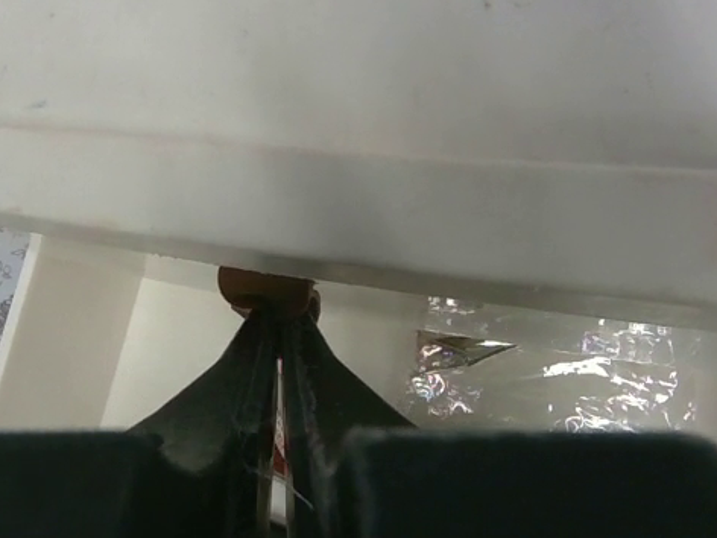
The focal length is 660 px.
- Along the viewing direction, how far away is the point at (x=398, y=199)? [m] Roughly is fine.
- 0.09 m
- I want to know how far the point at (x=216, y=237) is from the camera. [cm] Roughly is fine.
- 9 cm
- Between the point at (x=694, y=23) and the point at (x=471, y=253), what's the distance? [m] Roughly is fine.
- 0.04 m
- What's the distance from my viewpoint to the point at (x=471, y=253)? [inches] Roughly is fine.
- 3 in
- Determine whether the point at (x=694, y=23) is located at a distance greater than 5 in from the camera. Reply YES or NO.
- NO
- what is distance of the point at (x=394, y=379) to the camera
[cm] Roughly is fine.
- 24 cm
